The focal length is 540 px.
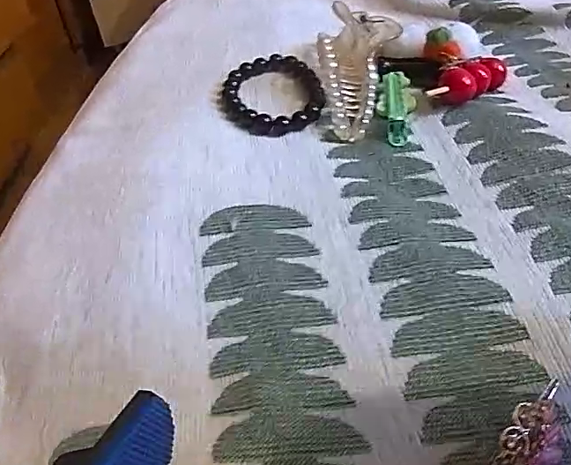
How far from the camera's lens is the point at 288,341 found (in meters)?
0.183

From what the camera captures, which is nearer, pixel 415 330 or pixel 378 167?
pixel 415 330

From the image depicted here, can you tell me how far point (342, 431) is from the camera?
0.154 metres

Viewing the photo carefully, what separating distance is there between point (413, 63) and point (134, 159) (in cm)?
16.3

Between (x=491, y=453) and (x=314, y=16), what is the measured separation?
0.343 meters

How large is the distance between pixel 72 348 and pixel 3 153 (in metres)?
1.002

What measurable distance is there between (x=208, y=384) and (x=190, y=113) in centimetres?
18.4

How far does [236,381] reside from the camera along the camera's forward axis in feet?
0.569

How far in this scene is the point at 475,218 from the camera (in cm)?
21.3

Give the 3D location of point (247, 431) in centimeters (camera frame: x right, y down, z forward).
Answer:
(-1.3, 6.0, 15.8)

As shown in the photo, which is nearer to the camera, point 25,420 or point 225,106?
point 25,420

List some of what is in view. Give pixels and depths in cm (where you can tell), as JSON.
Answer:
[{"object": "pink chain charm", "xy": [521, 460]}, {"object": "bed", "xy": [165, 283], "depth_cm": 21.3}, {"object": "green clip", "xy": [396, 106], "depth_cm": 27.2}, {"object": "black bead bracelet", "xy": [272, 96]}]

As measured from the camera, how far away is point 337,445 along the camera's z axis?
0.151m

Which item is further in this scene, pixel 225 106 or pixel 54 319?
pixel 225 106

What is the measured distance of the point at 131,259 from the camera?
227 mm

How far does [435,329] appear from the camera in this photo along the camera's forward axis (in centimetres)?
17.6

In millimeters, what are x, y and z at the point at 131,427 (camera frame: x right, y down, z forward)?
(-31, 37, 98)

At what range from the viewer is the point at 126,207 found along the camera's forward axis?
0.258m
